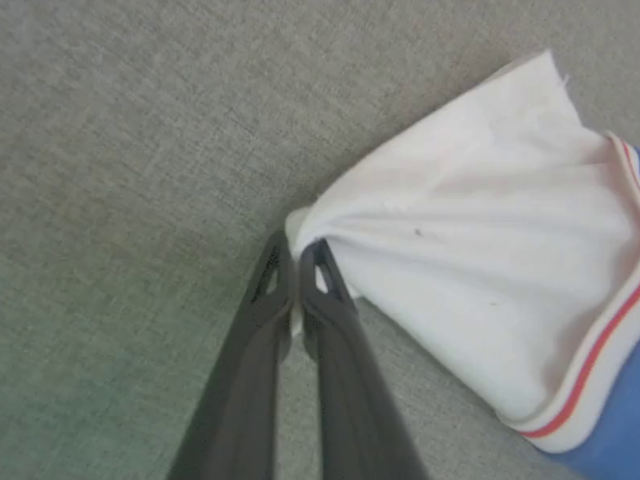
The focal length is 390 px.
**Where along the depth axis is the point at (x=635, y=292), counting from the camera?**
13.9 centimetres

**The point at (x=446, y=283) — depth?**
12.4 centimetres

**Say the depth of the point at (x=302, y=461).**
11.2 centimetres

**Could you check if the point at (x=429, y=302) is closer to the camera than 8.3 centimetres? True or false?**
False

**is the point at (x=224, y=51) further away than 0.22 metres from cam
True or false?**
False

